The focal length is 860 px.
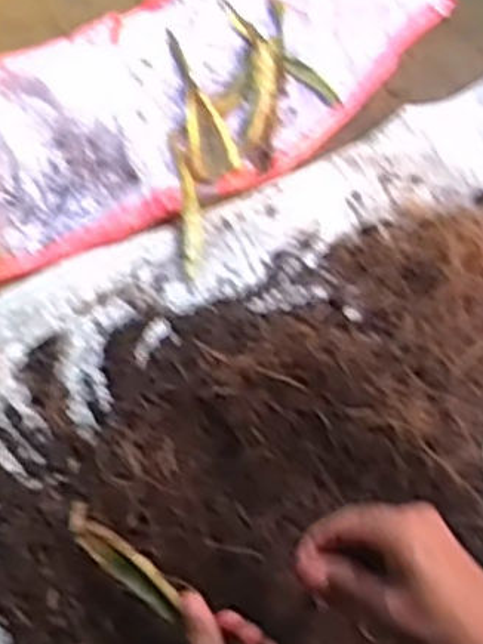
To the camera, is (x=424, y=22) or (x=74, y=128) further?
(x=424, y=22)

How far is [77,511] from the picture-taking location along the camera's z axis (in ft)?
2.109

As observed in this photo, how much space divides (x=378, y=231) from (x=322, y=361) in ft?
0.567

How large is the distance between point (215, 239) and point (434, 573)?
39.1 centimetres

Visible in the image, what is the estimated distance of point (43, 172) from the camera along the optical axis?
861 mm

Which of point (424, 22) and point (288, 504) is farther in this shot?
point (424, 22)

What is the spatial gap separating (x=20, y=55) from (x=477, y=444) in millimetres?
627

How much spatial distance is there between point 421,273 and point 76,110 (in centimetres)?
40.0

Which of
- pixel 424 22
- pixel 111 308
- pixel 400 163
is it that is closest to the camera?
pixel 111 308

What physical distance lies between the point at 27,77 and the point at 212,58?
210 mm

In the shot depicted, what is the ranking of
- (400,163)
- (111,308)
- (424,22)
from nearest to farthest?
(111,308) < (400,163) < (424,22)

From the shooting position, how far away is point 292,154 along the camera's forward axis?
2.796ft

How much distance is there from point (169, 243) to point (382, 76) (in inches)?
12.52

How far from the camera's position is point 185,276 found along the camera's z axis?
777mm

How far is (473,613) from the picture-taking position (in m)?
0.481

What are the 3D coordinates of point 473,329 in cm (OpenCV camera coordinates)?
(19.2, 0.3, 74.3)

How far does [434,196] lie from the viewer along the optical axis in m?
0.827

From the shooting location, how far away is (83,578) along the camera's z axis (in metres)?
0.634

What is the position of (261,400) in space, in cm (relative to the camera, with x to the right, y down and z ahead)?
(1.4, 5.7, 67.7)

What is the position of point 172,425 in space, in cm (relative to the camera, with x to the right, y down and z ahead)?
(-5.4, 7.7, 68.3)

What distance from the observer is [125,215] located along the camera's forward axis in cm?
80.4

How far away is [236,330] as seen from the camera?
0.731 meters
